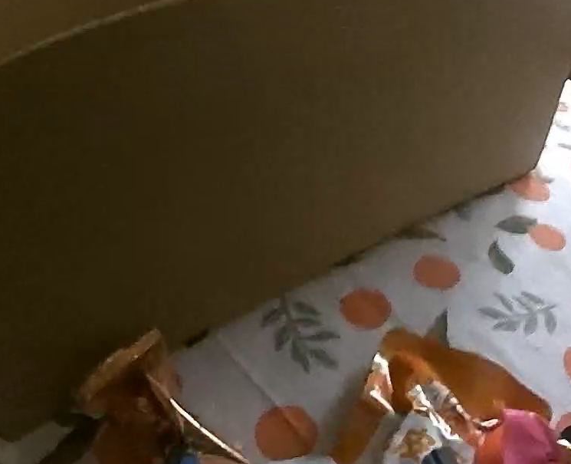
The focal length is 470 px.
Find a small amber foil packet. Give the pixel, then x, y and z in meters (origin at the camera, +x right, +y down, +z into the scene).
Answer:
(132,385), at (-0.051, 0.048, 0.143)

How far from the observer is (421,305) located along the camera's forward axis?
0.599ft

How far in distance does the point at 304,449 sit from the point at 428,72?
0.14m

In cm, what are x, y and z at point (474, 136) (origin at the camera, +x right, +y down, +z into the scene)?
(8.3, -4.6, 19.7)

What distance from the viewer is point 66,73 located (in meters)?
0.09

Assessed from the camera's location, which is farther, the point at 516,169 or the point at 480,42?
the point at 516,169

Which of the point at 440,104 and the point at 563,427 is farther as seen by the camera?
the point at 440,104

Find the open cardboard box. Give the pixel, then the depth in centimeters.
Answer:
(194, 155), 12.4 centimeters

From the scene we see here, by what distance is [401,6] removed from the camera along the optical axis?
0.422 feet

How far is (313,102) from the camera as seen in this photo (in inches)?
5.34

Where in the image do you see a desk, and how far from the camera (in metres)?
(539, 193), 0.240 metres

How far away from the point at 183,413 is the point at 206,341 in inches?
1.64

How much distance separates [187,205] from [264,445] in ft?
0.26

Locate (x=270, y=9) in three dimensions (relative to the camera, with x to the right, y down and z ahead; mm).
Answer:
(-4, -56, 108)

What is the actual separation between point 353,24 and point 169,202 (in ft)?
0.23

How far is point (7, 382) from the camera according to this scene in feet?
0.41

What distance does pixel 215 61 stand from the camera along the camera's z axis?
11.0cm

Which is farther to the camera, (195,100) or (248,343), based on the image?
(248,343)

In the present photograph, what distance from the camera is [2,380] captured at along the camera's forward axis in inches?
4.91

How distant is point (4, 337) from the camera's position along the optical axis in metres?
0.12
